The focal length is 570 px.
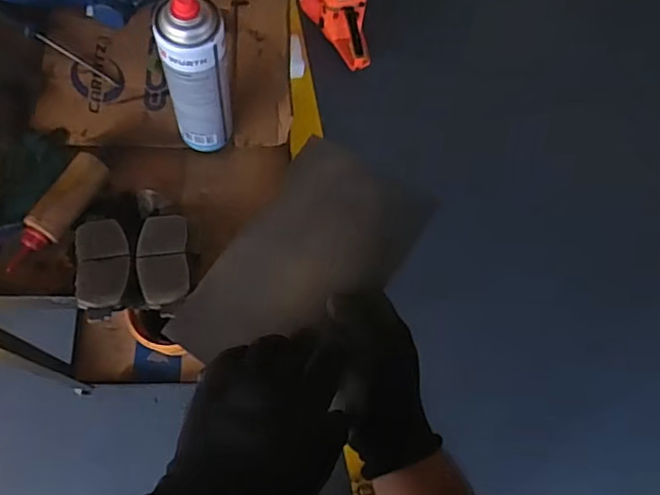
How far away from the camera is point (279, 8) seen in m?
0.809

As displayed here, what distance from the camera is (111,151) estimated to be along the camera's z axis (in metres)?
0.701

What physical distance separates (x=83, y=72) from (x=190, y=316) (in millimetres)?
434

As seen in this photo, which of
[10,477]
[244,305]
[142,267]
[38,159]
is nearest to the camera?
[244,305]

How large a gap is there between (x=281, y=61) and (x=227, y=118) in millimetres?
151

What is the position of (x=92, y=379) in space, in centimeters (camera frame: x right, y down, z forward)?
(-57.8, 32.2, 136.6)

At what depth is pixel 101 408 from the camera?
53.55 inches

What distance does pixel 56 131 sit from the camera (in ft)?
2.295

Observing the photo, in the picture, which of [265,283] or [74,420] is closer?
[265,283]

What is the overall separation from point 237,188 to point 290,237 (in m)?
0.231

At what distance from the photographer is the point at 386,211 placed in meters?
0.495

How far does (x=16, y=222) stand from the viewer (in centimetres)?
63.6

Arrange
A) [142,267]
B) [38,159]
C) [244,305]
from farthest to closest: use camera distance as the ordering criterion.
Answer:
1. [38,159]
2. [142,267]
3. [244,305]

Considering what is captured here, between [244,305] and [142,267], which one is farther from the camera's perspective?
[142,267]

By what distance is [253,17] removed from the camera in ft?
2.643

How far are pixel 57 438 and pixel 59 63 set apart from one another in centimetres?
96.5

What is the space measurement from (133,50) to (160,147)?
15.2cm

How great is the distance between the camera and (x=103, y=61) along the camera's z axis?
0.750 meters

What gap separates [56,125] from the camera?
27.84 inches

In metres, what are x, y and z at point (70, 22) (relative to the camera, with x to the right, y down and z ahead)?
(-0.352, -0.305, 0.765)

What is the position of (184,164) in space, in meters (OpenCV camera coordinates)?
(-0.184, -0.105, 0.716)

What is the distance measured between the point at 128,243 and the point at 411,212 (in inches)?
12.94
